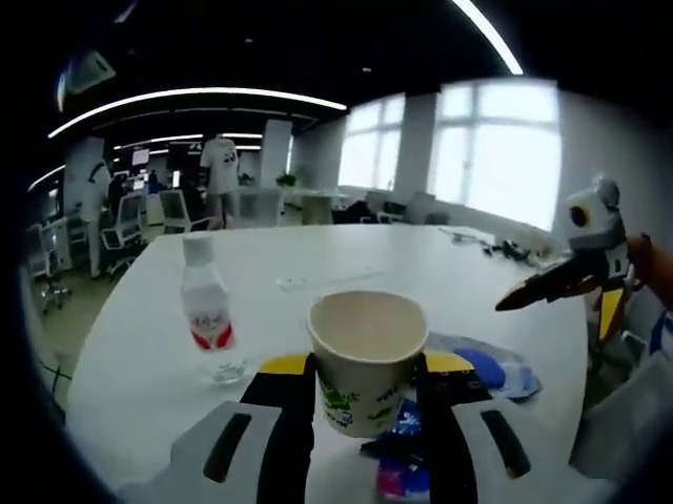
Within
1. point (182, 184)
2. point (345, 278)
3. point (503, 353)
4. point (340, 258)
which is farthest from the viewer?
point (182, 184)

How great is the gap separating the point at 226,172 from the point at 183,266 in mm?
2090

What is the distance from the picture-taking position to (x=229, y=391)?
7.71 inches

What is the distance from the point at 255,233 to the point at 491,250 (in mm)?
1179

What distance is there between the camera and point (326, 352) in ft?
0.29

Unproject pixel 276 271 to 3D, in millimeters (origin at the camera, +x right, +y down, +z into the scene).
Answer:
(-208, 31, 533)

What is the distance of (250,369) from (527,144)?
2.74 m

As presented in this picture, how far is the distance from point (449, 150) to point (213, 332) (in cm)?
303.4

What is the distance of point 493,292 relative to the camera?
56.5 cm

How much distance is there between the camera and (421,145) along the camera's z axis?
281.9 cm

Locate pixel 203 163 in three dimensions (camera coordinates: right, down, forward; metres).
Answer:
(-1.729, -1.063, 1.866)

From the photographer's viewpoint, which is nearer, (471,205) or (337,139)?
(471,205)

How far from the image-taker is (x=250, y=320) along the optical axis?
1.091 ft

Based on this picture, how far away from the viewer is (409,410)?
7.98 inches

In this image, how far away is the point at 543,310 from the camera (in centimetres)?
47.0

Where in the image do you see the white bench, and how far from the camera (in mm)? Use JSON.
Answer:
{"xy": [347, 263], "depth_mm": 647}

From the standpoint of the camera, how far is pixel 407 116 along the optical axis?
291.0cm

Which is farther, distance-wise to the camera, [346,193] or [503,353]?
[346,193]
